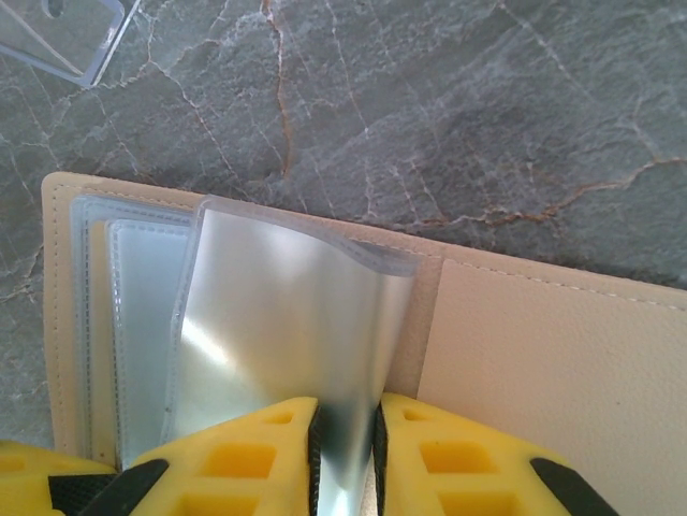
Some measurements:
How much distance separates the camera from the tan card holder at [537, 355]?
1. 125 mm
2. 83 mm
2. 83 mm
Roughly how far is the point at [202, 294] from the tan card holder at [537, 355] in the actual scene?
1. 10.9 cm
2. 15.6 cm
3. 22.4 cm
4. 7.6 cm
4. 7.6 cm
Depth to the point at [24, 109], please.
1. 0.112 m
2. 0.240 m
1. 0.112 m
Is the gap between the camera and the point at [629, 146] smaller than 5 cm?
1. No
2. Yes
1. No
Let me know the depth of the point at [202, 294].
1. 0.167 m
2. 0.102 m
2. 0.102 m
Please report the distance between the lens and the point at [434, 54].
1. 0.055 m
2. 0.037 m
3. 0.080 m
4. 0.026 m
3. 0.080 m
